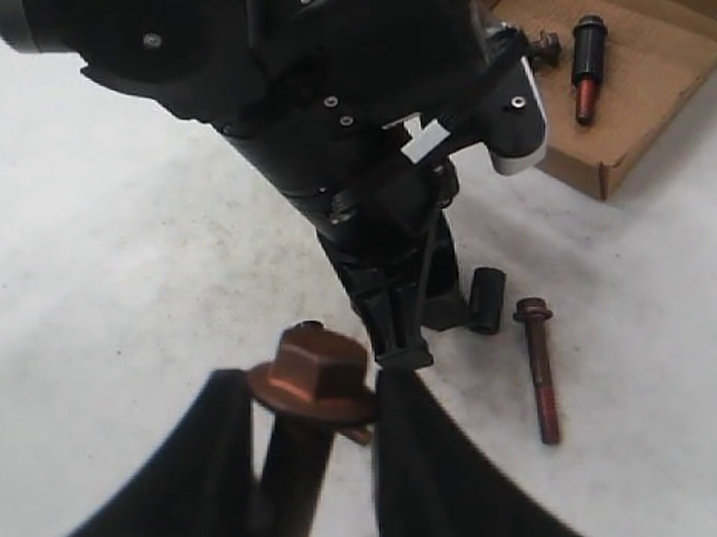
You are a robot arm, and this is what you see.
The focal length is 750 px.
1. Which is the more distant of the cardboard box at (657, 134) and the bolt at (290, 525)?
Measured from the camera, the farther of the cardboard box at (657, 134) and the bolt at (290, 525) is the cardboard box.
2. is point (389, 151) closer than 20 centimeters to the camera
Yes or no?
no
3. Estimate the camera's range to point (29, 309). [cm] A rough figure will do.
The distance between the lens and point (29, 309) is 53 centimeters.
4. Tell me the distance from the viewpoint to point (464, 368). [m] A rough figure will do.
In this image, the depth of point (464, 368) is roughly 0.42 meters.
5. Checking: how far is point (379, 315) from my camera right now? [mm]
Measured from the camera, point (379, 315) is 345 millimeters away.
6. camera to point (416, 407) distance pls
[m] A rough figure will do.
In camera coordinates, point (416, 407) has a depth of 0.10 meters.
